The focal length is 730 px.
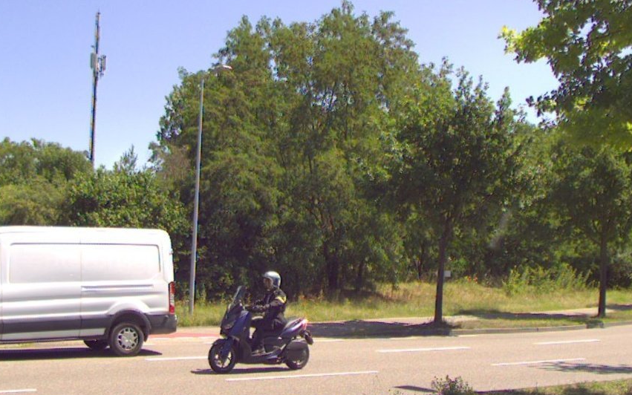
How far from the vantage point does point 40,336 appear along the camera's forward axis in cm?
1324

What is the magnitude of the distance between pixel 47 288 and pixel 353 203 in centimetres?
2323

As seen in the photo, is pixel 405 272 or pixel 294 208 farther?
pixel 405 272

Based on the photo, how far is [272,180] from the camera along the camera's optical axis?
3303 centimetres

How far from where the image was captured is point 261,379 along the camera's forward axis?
10.6m

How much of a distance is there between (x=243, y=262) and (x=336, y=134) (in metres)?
8.25

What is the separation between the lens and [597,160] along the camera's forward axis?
31.9 m

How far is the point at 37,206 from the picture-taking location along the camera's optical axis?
29006 mm

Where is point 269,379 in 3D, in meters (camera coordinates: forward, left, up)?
(10.70, 0.69, -2.61)

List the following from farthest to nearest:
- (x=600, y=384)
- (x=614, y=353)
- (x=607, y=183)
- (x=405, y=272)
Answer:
(x=405, y=272) > (x=607, y=183) > (x=614, y=353) > (x=600, y=384)

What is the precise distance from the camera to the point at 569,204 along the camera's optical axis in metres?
32.1

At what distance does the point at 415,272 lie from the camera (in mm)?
46232

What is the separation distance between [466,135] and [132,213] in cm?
1324

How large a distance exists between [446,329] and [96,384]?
51.9 feet

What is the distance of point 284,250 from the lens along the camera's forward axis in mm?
32040

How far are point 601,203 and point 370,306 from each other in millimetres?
10377

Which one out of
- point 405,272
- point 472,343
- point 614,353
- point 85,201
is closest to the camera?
point 614,353

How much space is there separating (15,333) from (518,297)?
97.0ft

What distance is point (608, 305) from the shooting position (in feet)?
118

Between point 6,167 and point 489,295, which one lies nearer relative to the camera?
point 489,295

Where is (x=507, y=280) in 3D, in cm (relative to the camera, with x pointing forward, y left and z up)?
(4281, -1084, -460)

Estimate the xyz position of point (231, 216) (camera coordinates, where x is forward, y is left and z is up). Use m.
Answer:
(35.39, 4.16, -0.88)

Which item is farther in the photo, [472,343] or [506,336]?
[506,336]
